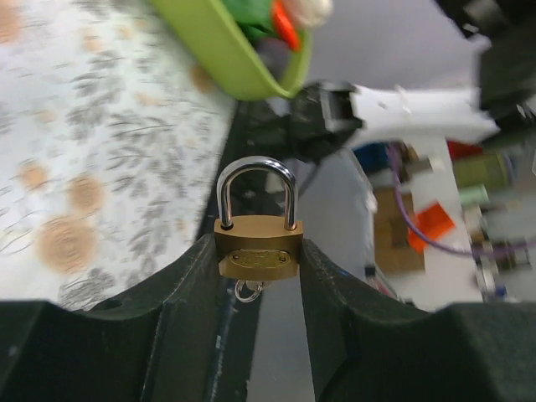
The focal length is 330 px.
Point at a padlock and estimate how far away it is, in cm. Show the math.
Position in the image: (257, 246)
Edges: (214, 224), (302, 224)
Size in the image = 302 - 214 = 88 px
Physical size ≈ 3.7 cm
Depth = focal length * physical size / size in the image = 330 * 3.7 / 88 = 13.9 cm
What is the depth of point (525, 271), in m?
2.078
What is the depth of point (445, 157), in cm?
259.4
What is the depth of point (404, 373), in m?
0.045
